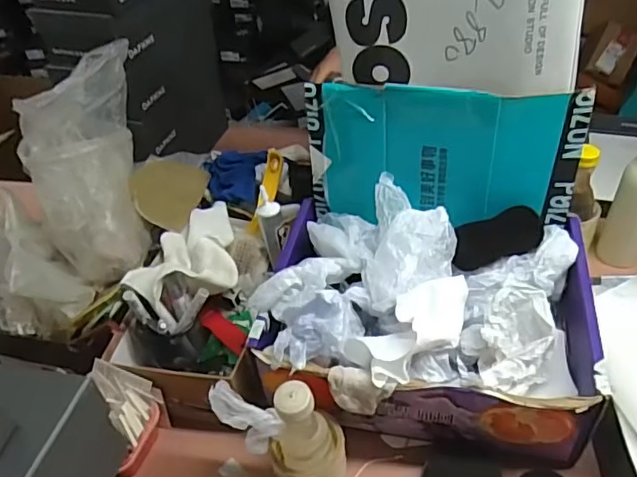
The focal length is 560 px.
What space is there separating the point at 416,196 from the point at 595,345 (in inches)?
11.90

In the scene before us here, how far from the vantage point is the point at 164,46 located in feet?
3.494

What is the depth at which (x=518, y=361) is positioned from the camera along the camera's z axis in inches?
25.34

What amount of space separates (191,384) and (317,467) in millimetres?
224

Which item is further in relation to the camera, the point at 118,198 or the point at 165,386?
the point at 118,198

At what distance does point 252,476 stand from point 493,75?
0.573 meters

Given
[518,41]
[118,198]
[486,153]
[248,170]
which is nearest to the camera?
[518,41]

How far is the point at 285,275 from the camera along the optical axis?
2.337ft

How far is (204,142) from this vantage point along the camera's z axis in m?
1.275

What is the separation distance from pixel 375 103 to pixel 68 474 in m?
0.549

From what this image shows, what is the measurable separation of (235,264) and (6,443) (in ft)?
1.764

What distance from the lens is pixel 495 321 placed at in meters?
0.655

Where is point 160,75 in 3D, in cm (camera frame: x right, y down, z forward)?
(-30.1, -31.0, 107.2)

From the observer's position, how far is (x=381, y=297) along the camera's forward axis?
697 mm

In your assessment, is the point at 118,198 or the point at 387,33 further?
the point at 118,198

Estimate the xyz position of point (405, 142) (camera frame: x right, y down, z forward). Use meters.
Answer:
(0.117, -0.129, 0.760)

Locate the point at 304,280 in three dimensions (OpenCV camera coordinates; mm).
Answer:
(-18, 53, 713)

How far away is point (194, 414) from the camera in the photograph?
0.762m

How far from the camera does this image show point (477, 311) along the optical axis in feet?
2.337

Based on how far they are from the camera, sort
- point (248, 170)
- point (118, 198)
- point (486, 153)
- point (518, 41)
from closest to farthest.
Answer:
point (518, 41)
point (486, 153)
point (118, 198)
point (248, 170)

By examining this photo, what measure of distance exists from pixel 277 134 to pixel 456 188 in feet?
2.602

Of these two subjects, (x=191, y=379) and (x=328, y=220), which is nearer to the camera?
(x=191, y=379)

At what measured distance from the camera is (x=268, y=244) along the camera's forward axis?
875 millimetres
